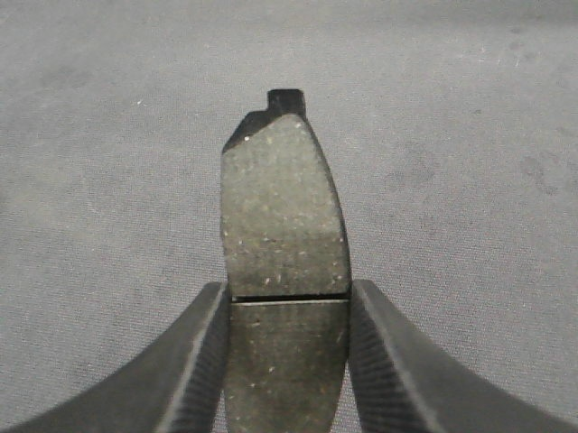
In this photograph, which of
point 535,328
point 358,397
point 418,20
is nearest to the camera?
point 358,397

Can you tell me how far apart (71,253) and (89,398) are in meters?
0.37

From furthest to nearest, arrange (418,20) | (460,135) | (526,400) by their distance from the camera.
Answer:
1. (418,20)
2. (460,135)
3. (526,400)

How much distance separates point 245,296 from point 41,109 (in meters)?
0.51

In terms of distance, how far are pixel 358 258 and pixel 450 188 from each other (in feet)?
0.36

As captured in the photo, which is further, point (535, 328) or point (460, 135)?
point (460, 135)

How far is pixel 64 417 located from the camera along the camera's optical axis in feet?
0.22

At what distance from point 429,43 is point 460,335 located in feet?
1.15

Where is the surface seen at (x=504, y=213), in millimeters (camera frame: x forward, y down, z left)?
(381, 10, -181)

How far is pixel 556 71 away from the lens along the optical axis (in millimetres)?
478

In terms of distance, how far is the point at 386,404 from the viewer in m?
0.09

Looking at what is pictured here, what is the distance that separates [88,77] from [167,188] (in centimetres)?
22.9

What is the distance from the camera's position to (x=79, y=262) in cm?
39.8

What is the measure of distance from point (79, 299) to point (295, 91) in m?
0.32

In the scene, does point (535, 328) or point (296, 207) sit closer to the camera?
point (296, 207)

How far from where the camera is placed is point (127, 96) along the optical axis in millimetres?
531

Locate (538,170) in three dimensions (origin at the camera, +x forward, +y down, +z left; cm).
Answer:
(40.4, -2.8, -22.2)

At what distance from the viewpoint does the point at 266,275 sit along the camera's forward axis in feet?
0.39

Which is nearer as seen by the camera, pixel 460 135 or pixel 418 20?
pixel 460 135

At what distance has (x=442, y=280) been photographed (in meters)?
0.35

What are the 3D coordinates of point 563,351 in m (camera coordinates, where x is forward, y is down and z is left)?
(0.310, 0.102, -0.187)

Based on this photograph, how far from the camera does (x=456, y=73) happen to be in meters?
0.49

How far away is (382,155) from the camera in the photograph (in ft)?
1.43
